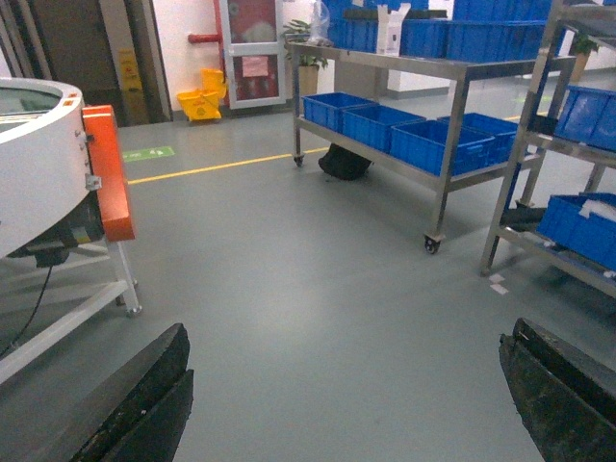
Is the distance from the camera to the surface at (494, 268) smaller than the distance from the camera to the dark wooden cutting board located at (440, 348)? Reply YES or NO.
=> Can't see any dark wooden cutting board.
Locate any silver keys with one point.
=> Not in the image.
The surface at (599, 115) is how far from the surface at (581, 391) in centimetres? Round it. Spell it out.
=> One hundred sixty-two centimetres.
